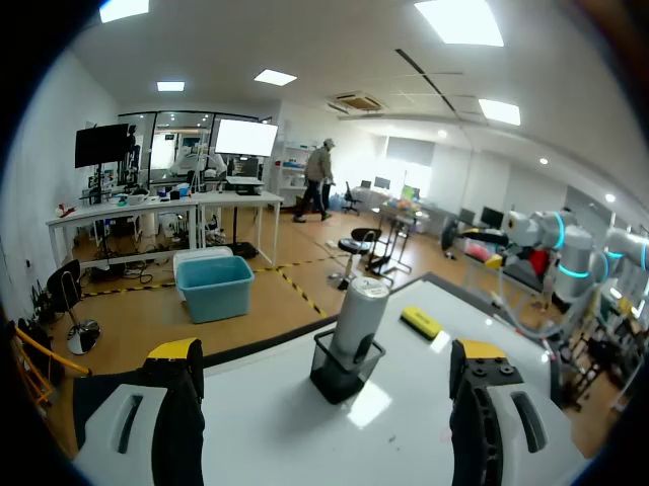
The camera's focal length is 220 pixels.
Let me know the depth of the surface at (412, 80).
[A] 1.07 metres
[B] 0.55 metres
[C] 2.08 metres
[C] 2.08 metres
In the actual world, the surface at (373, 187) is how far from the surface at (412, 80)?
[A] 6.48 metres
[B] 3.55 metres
[B] 3.55 metres
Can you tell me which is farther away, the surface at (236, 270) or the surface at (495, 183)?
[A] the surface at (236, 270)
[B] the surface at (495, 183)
[B] the surface at (495, 183)
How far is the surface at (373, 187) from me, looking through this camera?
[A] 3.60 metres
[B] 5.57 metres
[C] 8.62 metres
[B] 5.57 metres
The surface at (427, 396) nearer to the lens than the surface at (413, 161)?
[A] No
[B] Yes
[B] Yes
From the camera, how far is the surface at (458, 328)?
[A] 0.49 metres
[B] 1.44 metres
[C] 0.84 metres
[A] 0.49 metres
